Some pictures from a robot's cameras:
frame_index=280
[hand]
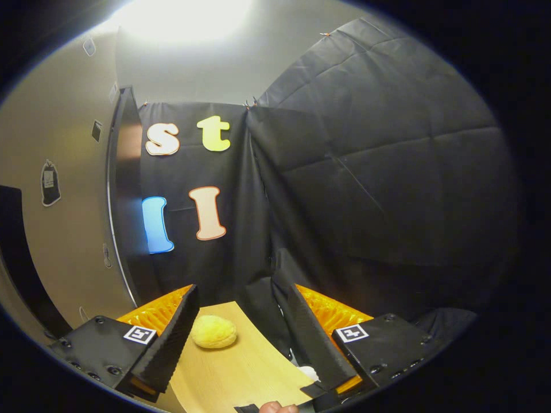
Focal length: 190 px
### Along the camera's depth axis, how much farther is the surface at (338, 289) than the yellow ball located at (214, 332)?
4.5 inches

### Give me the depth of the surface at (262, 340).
11.1 inches

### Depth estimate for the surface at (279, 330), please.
19.6 inches

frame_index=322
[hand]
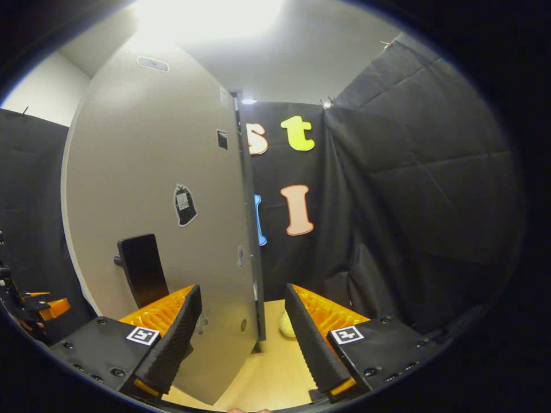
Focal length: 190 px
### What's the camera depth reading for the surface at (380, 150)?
16.7 inches

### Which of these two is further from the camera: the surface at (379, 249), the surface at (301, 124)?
the surface at (301, 124)

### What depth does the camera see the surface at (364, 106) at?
16.9 inches

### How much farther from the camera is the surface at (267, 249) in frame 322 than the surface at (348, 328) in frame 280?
19.5 inches

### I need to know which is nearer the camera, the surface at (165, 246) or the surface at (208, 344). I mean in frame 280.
the surface at (208, 344)

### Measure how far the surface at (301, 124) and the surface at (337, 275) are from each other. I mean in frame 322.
25.4 inches

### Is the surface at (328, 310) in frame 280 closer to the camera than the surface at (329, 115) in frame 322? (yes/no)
yes

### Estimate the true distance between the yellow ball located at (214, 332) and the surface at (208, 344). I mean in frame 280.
1.4 inches

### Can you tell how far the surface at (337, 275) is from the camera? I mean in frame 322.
23.6 inches

